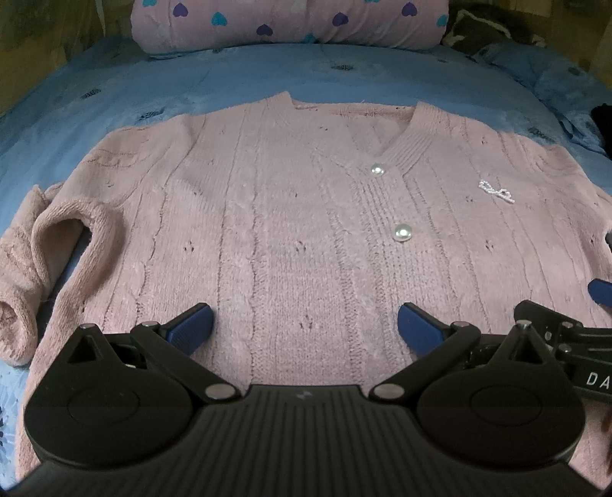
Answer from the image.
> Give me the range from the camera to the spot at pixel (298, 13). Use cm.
53.0 centimetres.
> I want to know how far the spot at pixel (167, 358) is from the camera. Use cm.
7.2 centimetres.
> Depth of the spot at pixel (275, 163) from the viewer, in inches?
9.1 inches.
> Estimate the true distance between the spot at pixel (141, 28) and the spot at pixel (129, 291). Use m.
0.767 metres.
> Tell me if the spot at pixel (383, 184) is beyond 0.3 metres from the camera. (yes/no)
No.
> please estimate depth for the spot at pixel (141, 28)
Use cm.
50.5 centimetres.
